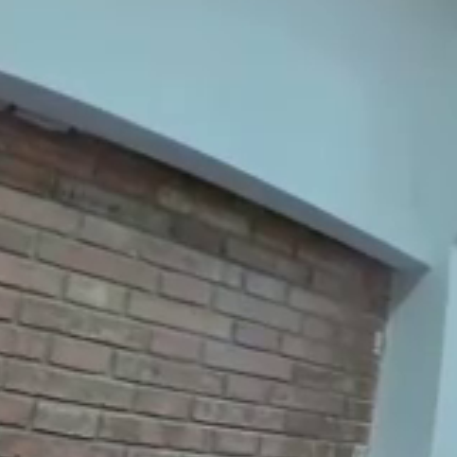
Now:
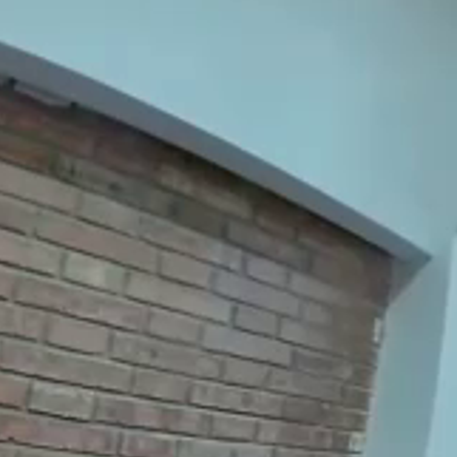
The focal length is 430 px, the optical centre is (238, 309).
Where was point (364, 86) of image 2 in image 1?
[358, 101]
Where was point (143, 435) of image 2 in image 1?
[147, 452]
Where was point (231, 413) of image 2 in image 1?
[234, 428]
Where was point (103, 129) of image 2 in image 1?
[102, 152]
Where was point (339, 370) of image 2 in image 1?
[340, 383]
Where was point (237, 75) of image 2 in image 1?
[231, 96]
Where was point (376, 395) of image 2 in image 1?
[378, 407]
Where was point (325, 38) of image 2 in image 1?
[317, 55]
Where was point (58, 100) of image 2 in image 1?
[56, 125]
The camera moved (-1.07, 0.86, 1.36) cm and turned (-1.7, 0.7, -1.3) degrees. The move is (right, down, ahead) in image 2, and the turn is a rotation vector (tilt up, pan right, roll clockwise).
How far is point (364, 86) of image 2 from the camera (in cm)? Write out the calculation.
Same point in image 1: (358, 101)
Lens distortion: too large to triangulate
Estimated depth ≈ 98.2 cm
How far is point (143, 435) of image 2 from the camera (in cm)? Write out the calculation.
Same point in image 1: (147, 452)
Lens distortion: too large to triangulate
Estimated depth ≈ 81.6 cm
